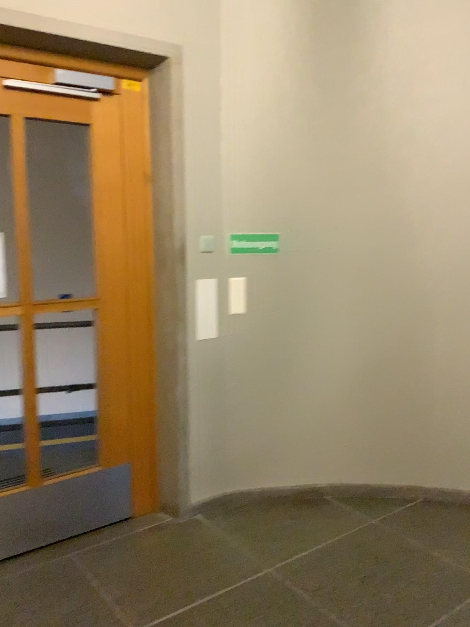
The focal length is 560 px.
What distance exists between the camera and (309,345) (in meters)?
3.24

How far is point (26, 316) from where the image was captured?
2.63m

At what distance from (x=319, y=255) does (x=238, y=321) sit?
0.60m

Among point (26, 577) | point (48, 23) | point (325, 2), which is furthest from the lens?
point (325, 2)

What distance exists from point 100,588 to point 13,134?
2.04 metres

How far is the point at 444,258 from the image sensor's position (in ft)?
10.3

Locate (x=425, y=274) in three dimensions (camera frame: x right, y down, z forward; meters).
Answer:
(1.07, -0.22, 3.16)

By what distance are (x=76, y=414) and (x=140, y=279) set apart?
1.53 m

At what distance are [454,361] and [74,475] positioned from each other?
2156 millimetres

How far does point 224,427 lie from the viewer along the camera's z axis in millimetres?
3224

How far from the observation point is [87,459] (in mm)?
3816

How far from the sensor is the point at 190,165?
2889 mm

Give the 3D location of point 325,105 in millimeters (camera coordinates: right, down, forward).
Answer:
(494, -1140, 3047)

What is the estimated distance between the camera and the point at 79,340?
13.4 ft

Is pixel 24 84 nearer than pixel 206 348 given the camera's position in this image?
Yes

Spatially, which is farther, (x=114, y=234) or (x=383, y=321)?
(x=383, y=321)

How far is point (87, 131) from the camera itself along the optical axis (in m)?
2.76

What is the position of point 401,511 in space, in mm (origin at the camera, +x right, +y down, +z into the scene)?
(923, 1096, 3136)

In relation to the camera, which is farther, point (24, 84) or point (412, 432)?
point (412, 432)

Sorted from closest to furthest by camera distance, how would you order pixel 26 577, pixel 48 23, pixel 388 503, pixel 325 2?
pixel 48 23
pixel 26 577
pixel 325 2
pixel 388 503

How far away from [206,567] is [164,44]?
98.0 inches

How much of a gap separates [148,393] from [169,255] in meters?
0.77

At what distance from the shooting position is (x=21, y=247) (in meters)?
2.56
